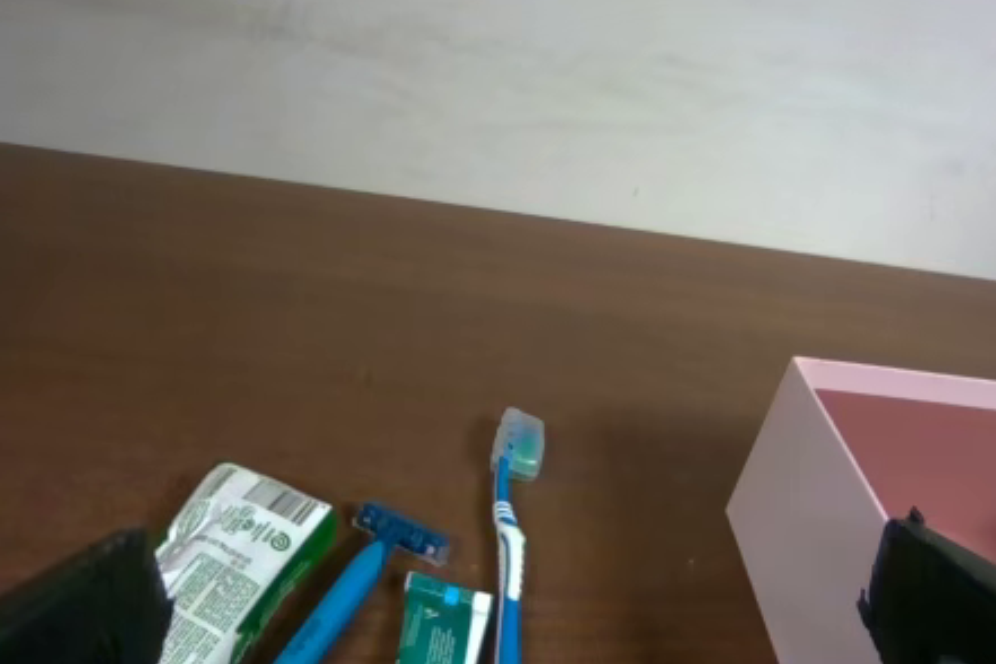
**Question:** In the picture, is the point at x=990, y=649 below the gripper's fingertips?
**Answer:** yes

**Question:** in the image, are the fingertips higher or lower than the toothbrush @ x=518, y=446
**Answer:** lower

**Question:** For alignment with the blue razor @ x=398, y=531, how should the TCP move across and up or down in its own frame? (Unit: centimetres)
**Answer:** left 5.1 cm; down 14.3 cm

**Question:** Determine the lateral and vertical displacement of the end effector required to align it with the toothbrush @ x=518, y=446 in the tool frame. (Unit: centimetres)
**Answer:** left 0.3 cm; down 14.5 cm

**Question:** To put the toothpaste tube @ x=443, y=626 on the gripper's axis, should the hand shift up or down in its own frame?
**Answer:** down

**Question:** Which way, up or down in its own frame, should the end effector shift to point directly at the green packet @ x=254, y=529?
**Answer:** down

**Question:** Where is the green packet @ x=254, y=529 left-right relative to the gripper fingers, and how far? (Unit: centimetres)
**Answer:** left 9.6 cm

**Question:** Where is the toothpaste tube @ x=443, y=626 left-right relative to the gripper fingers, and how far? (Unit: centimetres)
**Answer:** left 2.9 cm

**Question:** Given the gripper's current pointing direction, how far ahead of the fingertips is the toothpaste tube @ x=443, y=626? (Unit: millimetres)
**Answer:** around 116 mm

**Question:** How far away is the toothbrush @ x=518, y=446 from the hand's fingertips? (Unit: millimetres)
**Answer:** around 261 mm

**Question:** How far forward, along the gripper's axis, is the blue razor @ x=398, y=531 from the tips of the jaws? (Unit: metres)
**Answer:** around 0.157 m

